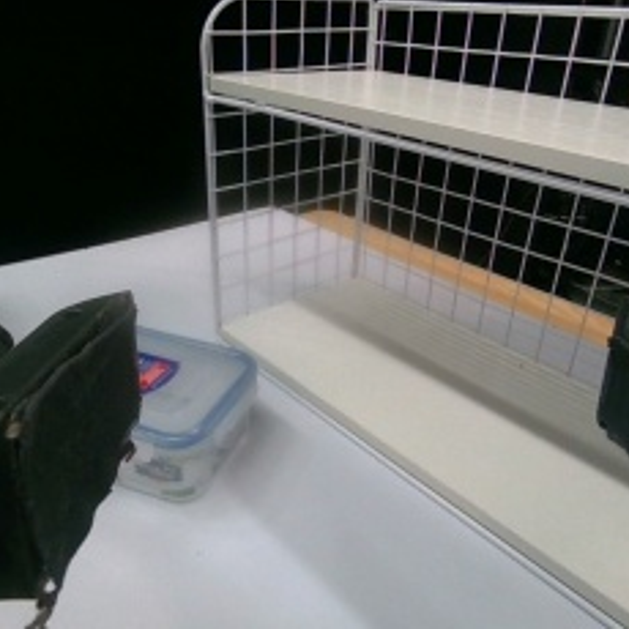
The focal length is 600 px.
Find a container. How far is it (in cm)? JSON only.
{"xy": [176, 414], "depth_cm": 31.0}
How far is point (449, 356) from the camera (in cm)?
43.6
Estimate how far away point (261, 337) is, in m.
0.452
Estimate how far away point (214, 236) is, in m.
0.437
